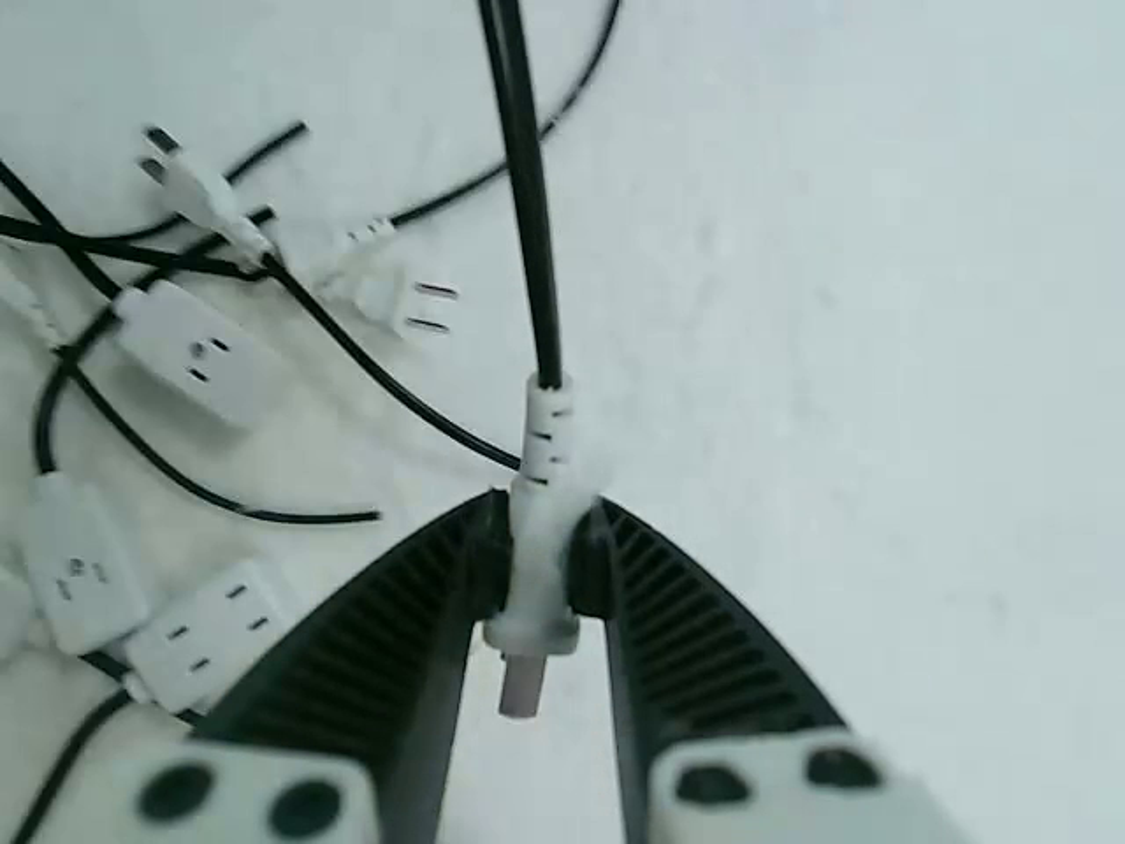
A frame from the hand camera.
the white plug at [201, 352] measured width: 2.7 centimetres
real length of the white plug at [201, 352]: 6.1 centimetres
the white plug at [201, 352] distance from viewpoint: 25.1 centimetres
